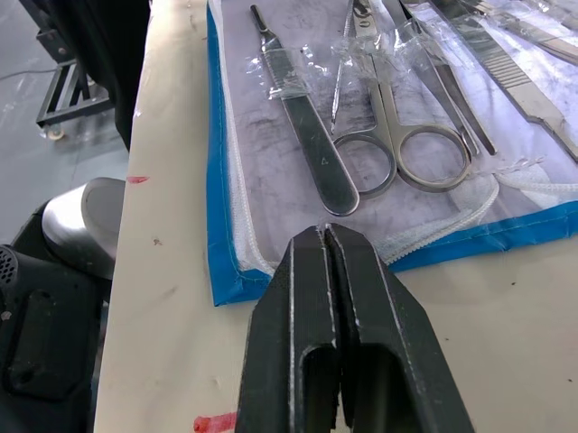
Query: The spot at pixel x=370, y=159 vs the spot at pixel x=116, y=382: is the first one farther from the camera? Write 1 for yes and 0 for no.
Result: 1
Query: The spot at pixel x=487, y=371 vs the spot at pixel x=125, y=298: is the first one farther from the camera? Write 1 for yes and 0 for no.
Result: 0
Query: The spot at pixel x=126, y=420 vs the scalpel handle @ x=317, y=148: is the first one farther from the camera? Write 1 for yes and 0 for no.
Result: 0
Query: Say the depth of the spot at pixel x=515, y=285.
Result: The depth is 8.5 centimeters.
Query: the spot at pixel x=482, y=357 further than 20 centimeters from cam
Write 1 for yes and 0 for no.
Result: 0
Query: Estimate the real-world distance between the scalpel handle @ x=317, y=148 and the spot at pixel x=370, y=159.
Result: They're about 1.8 centimeters apart.
